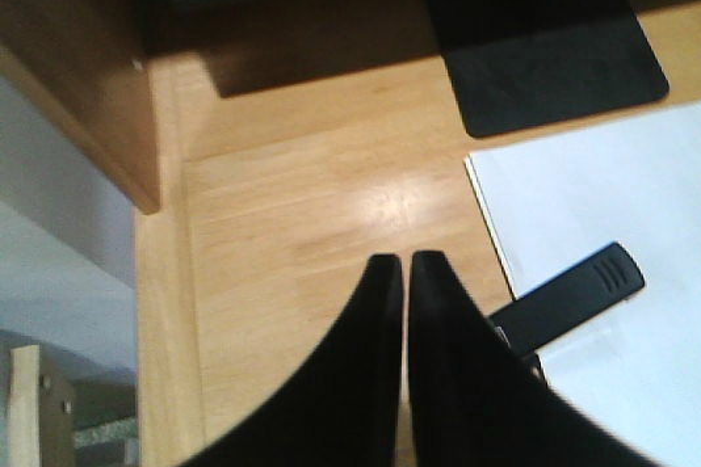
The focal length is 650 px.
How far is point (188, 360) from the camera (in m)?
0.445
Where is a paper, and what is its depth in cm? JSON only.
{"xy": [670, 257], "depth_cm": 45.9}
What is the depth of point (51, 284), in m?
0.557
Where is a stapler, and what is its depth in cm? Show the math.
Position in the image: (571, 299)
Edge pixels: (554, 278), (582, 323)
Size in pixels = √((582 − 554)² + (323 − 278)²) = 53 px
Physical size ≈ 3.0 cm
Depth = focal length × physical size / size in pixels = 650 × 3.0 / 53 = 36.8 cm
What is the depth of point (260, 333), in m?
0.451
